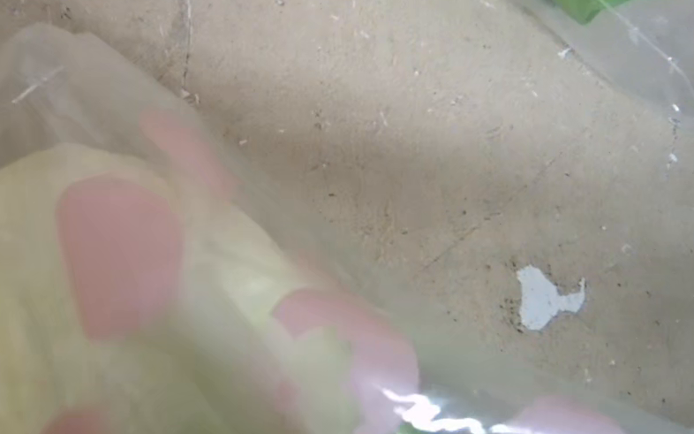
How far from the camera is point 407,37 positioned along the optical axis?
217mm

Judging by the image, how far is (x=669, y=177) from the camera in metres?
0.269

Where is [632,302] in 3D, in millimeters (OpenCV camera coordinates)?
(102, 29, 253)

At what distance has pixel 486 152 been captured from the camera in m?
0.228

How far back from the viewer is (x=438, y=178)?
0.715ft

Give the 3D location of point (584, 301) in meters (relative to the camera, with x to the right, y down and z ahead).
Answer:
(0.083, 0.028, 0.243)

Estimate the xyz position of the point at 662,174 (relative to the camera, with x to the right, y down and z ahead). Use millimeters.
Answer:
(120, -17, 268)

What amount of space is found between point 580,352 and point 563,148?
0.228ft

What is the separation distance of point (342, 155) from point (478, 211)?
55mm

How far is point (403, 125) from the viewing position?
8.38 inches

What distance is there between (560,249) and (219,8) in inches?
5.82

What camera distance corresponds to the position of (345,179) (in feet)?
0.659

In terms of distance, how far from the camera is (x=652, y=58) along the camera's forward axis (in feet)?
0.787

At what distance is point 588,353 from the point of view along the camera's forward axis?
0.792ft

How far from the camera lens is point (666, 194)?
26.7 cm

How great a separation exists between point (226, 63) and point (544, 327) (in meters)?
0.142

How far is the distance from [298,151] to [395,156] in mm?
35

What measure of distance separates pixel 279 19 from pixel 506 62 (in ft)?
0.298
